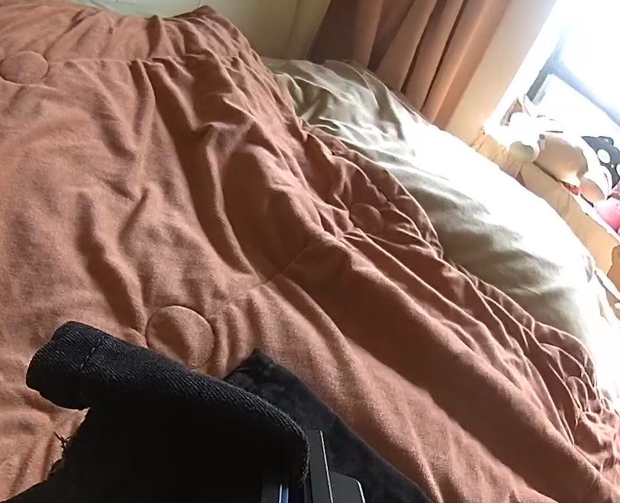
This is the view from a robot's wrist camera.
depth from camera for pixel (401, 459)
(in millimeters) 260
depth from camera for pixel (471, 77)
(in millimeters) 1091
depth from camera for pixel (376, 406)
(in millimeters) 290
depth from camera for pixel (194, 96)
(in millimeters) 464
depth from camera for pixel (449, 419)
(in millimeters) 317
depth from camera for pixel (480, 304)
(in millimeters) 507
